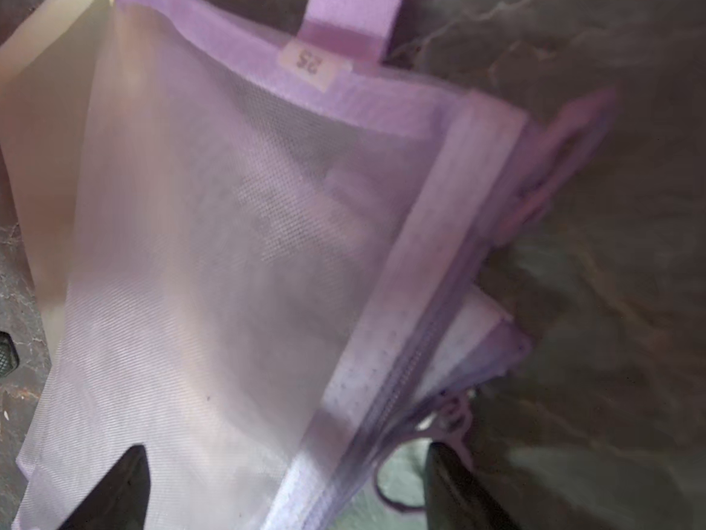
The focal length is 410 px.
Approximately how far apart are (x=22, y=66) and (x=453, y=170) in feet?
0.647

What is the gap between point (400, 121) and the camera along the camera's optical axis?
0.267 ft

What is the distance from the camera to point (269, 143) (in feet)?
0.317

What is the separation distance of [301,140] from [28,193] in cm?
17.0

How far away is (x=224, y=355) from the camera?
11.8 cm

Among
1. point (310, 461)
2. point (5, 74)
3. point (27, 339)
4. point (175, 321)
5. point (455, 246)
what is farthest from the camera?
point (27, 339)

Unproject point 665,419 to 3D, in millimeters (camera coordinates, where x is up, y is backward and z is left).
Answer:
(-25, -86, -54)

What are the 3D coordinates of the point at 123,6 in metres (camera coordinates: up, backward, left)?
(0.069, -0.103, 0.066)

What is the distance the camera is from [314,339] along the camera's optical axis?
0.107 metres

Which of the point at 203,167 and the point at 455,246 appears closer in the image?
the point at 455,246

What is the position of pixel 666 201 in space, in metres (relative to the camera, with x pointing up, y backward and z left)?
(0.010, -0.079, -0.051)

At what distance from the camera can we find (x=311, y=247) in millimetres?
101

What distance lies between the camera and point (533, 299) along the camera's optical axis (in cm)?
9.1

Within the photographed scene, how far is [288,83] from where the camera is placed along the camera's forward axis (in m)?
0.085

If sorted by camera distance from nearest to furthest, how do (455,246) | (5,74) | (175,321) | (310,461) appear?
1. (455,246)
2. (310,461)
3. (175,321)
4. (5,74)

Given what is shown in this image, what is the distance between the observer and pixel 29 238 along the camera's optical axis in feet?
0.601

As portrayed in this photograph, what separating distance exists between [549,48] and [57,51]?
17.2 centimetres

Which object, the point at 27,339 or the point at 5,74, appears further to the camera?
the point at 27,339

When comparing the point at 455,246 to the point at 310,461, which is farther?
the point at 310,461

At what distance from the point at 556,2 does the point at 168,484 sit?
168mm

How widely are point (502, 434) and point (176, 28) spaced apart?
0.396 feet

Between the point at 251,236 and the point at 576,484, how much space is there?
8.7 cm

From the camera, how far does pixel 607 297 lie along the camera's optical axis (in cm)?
8.5
